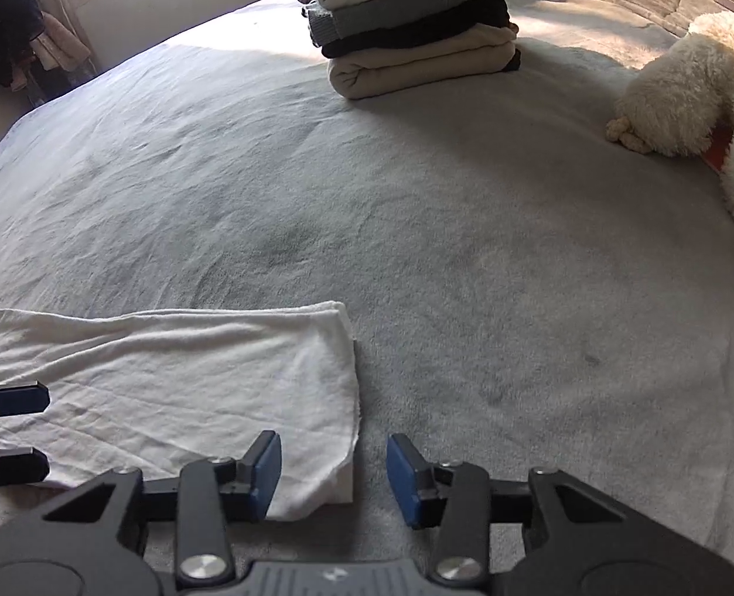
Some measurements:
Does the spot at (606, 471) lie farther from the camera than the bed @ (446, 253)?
No.
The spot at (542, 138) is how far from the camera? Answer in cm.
Around 28.3 cm.
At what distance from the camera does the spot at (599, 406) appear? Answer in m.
Around 0.152 m.
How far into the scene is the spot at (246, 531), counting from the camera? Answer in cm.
Around 15.3 cm.
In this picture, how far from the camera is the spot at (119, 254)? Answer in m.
Around 0.324 m.
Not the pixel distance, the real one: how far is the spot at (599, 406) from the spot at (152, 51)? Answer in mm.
Around 1690 mm.
